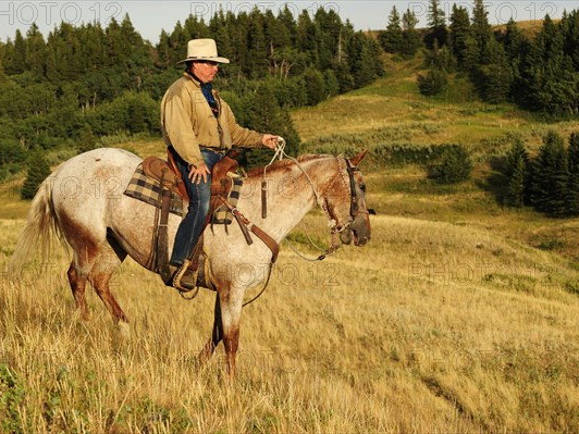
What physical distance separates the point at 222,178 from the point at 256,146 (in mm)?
974

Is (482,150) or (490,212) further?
(482,150)

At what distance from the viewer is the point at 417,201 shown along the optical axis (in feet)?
188

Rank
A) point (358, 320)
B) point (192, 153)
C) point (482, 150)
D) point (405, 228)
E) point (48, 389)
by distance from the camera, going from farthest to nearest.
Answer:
point (482, 150), point (405, 228), point (358, 320), point (192, 153), point (48, 389)

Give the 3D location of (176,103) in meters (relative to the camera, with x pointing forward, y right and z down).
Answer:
(6.29, -1.27, -1.28)

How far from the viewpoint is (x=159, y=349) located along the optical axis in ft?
22.1

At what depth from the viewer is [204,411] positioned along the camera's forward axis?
177 inches

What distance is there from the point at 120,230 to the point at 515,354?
332 inches

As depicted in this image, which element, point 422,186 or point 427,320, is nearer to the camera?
point 427,320

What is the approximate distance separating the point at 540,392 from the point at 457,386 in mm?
1295

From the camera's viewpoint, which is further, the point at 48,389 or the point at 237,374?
the point at 237,374

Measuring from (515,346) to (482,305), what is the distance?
5.70 m

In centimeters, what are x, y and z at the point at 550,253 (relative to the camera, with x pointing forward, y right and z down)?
(3524, 1665, 236)

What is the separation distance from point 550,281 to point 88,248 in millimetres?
23296

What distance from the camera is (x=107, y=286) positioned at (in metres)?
7.27

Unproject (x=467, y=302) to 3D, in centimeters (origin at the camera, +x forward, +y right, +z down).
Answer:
(1781, 573, 277)

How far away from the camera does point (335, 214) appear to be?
22.5ft

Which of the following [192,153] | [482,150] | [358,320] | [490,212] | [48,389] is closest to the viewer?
[48,389]

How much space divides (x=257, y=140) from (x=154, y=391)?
12.0 ft

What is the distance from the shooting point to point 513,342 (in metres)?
12.6

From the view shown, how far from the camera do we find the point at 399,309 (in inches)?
604

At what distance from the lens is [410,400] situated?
316 inches

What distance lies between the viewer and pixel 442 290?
769 inches
